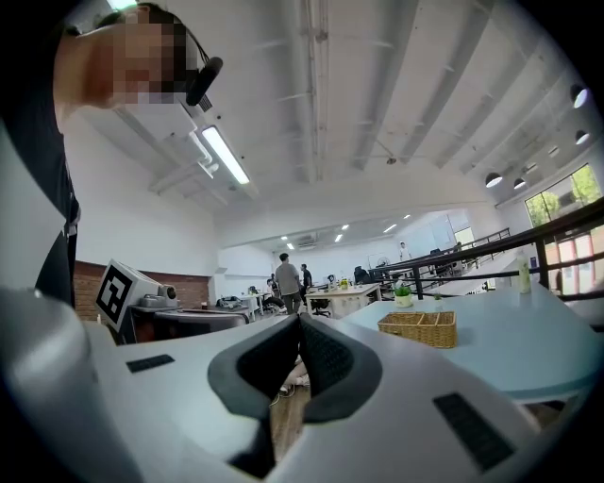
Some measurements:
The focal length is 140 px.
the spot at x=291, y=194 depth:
337 cm
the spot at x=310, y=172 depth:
299 cm
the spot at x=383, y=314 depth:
80 cm
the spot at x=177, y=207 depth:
223 cm
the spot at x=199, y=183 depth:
234 cm
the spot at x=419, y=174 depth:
319 cm
